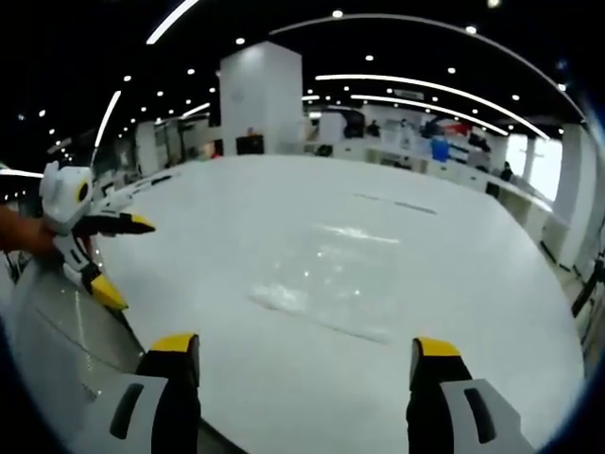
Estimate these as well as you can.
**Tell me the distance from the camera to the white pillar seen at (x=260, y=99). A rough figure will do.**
83 inches

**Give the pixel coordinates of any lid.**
lid not visible

